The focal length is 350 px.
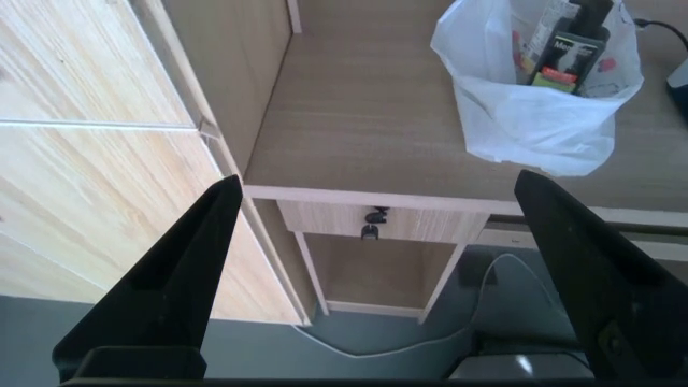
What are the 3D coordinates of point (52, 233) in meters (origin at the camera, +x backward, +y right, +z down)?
(-0.577, -0.465, 0.051)

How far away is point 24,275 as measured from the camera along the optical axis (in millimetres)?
830

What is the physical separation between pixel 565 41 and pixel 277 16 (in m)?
0.383

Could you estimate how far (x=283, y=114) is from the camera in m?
0.498

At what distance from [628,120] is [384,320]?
743 millimetres

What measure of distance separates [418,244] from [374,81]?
1.912 ft

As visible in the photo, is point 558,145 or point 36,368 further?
point 36,368

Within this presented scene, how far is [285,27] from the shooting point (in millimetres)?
562

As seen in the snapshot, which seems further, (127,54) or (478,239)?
(478,239)

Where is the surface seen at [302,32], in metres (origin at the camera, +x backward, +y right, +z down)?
(-0.604, -0.067, -0.284)

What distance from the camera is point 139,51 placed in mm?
271

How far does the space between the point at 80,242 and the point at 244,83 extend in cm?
42.0

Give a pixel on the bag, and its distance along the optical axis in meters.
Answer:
(539, 97), 0.363 meters

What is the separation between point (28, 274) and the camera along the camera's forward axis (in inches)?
32.01

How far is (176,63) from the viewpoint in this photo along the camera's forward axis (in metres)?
0.295

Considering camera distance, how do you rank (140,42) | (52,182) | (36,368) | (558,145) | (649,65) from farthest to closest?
(36,368) → (649,65) → (52,182) → (558,145) → (140,42)

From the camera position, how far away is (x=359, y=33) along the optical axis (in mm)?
599

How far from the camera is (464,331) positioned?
985 mm
